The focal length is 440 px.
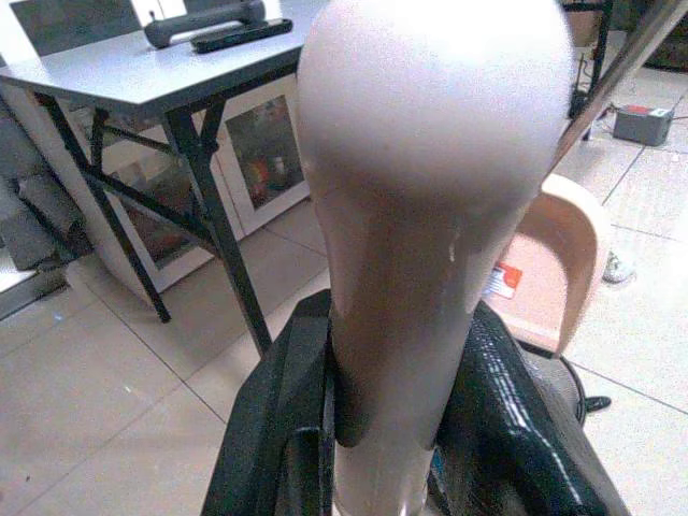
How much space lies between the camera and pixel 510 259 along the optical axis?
2.021 feet

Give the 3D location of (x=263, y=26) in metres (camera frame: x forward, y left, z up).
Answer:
(0.598, 0.113, 0.320)

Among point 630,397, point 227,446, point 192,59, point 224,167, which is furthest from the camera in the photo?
point 224,167

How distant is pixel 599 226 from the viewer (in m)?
0.49

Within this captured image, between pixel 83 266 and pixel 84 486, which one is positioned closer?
pixel 84 486

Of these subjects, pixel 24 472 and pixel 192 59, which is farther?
pixel 24 472

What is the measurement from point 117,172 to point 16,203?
28.3cm

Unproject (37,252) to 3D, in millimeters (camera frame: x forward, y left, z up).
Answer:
(1098, 776, 20)

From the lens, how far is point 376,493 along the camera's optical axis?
8.8 centimetres

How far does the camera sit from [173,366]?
100.0 cm

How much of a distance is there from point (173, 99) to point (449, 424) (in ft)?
1.54

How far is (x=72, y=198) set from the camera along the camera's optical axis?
1.09 metres

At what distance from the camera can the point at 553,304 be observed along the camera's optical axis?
593mm

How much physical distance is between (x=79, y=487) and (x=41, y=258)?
58.9cm

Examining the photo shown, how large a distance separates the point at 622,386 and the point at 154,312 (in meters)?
1.08

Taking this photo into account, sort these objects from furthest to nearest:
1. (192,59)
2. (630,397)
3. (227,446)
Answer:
(630,397) > (192,59) > (227,446)

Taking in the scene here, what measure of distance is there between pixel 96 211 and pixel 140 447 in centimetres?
53.7

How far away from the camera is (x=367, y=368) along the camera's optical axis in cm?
6.1

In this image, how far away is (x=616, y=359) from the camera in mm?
866

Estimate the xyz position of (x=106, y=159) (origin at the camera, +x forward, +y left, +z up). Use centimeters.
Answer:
(95.9, 52.5, 22.0)

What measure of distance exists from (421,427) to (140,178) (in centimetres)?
113.2

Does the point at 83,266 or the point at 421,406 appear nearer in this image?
the point at 421,406

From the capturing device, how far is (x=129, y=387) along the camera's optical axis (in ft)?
3.17
